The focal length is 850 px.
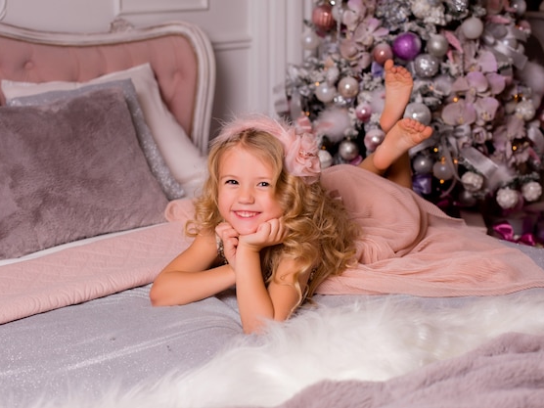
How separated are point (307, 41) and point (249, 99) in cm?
44

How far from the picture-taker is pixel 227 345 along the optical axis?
1658 millimetres

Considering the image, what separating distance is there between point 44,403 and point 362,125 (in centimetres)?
212

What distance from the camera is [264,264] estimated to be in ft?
6.47

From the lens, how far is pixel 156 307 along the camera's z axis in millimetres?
1908

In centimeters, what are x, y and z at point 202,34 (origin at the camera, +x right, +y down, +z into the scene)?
(-27, -66, 334)

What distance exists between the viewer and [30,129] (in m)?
2.37

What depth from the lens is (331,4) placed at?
348cm

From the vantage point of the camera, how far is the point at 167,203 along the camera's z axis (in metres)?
2.57

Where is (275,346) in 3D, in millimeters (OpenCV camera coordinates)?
(6, 262, 1566)

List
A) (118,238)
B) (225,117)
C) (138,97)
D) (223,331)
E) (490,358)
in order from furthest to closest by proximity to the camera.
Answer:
(225,117), (138,97), (118,238), (223,331), (490,358)

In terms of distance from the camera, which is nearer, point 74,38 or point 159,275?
point 159,275

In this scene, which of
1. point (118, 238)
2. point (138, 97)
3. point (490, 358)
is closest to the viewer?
point (490, 358)

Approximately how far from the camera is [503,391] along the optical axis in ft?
4.35

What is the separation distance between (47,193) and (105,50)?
0.96m

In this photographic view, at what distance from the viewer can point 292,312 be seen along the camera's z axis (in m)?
1.84

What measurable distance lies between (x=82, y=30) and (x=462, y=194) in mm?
1603

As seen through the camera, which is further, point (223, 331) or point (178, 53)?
point (178, 53)

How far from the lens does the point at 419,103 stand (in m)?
3.07

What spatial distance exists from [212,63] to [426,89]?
33.0 inches

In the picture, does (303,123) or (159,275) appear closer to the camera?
(159,275)

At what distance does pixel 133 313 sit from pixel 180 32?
5.62ft

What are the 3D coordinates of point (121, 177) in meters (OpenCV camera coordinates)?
(-0.44, -0.08, 2.47)
